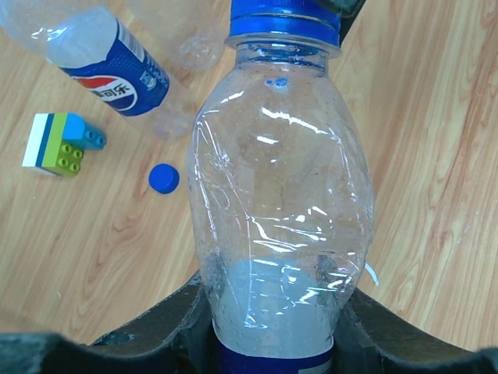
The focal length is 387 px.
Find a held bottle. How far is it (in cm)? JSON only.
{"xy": [280, 224], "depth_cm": 9.2}
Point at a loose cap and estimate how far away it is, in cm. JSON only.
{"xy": [163, 178], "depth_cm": 39.4}
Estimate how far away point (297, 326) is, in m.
0.091
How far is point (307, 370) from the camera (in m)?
0.092
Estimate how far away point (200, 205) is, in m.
0.096
